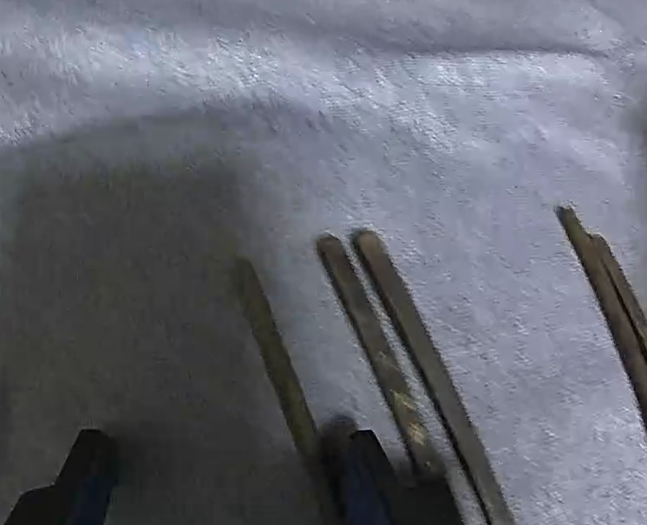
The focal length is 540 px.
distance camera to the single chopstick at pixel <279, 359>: 0.15 m
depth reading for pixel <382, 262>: 0.17 m
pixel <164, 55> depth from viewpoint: 0.19 m
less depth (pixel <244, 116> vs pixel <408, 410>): pixel <408, 410>
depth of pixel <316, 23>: 0.20 m
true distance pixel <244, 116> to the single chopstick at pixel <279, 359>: 0.09 m
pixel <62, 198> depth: 0.16 m
